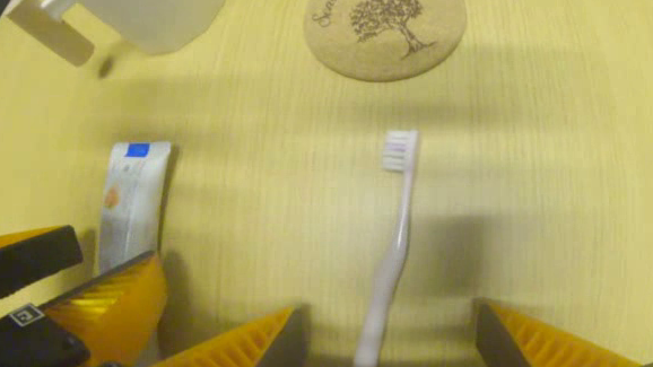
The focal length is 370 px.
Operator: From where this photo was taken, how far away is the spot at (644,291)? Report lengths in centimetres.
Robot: 12.6 centimetres
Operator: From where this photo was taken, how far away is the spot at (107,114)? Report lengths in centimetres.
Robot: 23.6 centimetres
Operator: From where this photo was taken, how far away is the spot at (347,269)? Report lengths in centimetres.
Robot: 17.2 centimetres
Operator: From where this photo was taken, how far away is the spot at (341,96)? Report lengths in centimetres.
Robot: 18.8 centimetres
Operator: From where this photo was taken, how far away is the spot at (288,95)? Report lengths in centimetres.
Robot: 19.6 centimetres
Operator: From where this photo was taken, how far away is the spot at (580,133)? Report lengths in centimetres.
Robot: 15.0 centimetres
